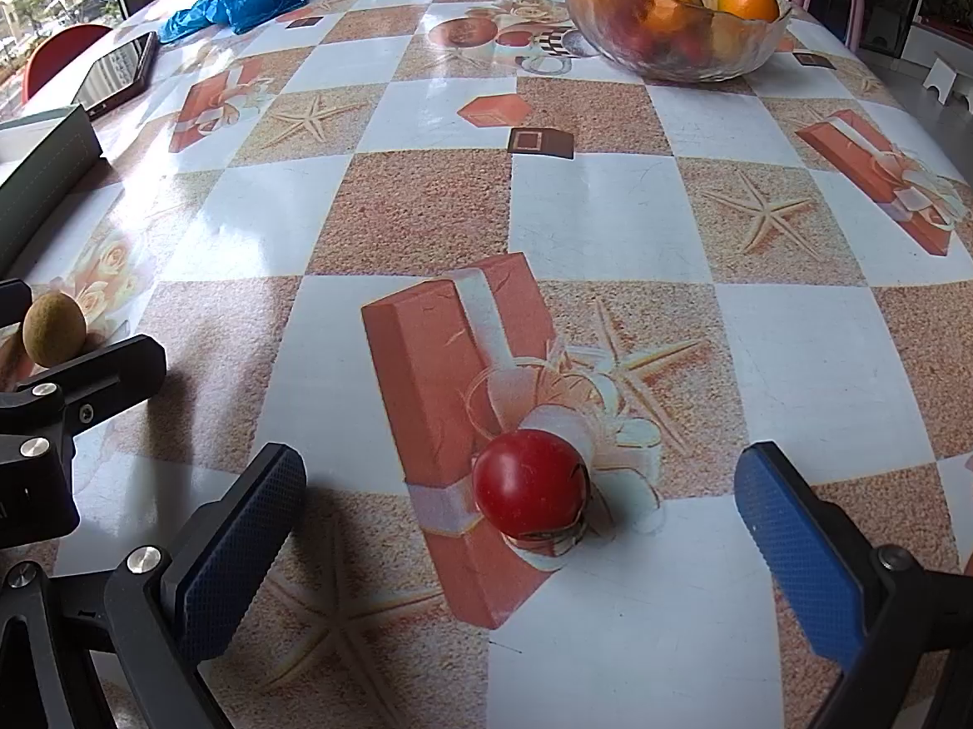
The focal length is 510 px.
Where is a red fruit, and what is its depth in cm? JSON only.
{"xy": [528, 482], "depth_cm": 9.3}
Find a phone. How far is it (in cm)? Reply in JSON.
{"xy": [116, 76], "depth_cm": 28.4}
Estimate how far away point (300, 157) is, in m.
0.196
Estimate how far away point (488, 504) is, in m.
0.097
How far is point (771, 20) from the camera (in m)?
0.207
